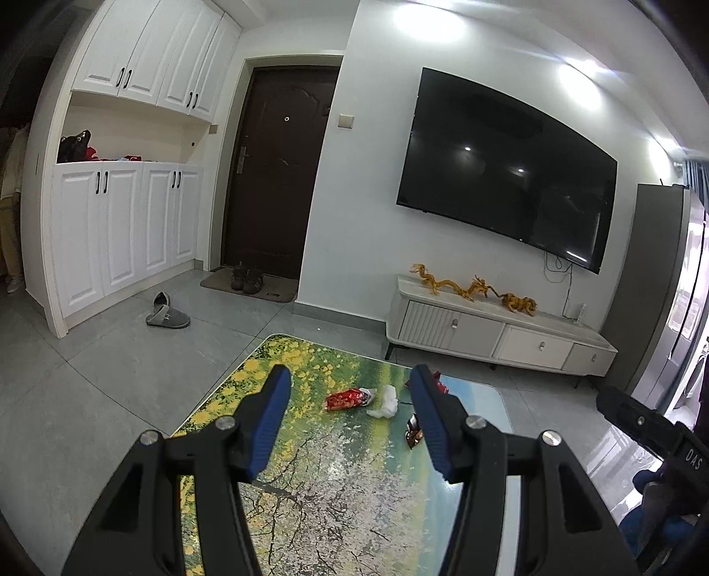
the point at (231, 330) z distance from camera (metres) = 1.459
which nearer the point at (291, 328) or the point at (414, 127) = point at (414, 127)
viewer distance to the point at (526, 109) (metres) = 1.091
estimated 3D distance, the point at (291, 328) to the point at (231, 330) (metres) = 0.369
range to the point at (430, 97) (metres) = 1.172
